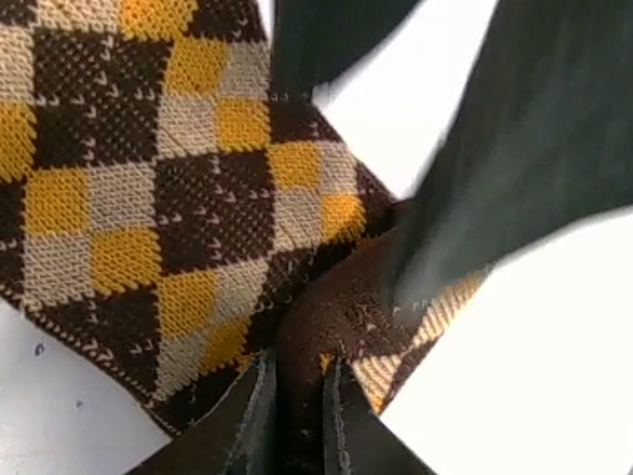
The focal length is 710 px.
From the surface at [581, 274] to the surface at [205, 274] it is 5.6in.
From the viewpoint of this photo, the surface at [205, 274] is 5.6in away.
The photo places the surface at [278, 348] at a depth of 5.7in.
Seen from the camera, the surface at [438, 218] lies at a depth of 3.7in.
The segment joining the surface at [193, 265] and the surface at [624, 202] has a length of 3.1in.
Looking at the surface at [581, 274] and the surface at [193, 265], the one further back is the surface at [581, 274].
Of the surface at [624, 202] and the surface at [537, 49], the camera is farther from the surface at [624, 202].
